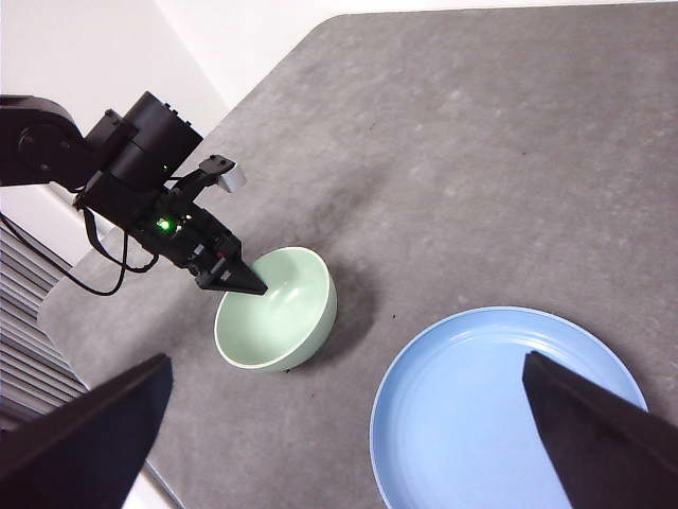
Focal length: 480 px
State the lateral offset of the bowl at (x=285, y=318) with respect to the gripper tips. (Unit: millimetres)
Left by 68 millimetres.
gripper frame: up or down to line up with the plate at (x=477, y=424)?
Down.
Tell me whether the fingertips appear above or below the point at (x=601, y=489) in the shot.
Above.
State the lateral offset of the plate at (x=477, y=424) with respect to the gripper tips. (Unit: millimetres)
Right by 103 millimetres.
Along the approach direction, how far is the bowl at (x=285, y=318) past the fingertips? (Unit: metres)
0.36 metres.
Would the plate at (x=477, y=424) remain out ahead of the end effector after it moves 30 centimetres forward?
No.
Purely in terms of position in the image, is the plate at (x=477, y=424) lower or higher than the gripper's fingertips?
Lower.
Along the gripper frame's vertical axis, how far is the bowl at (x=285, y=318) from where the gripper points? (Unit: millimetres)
Down by 184 millimetres.
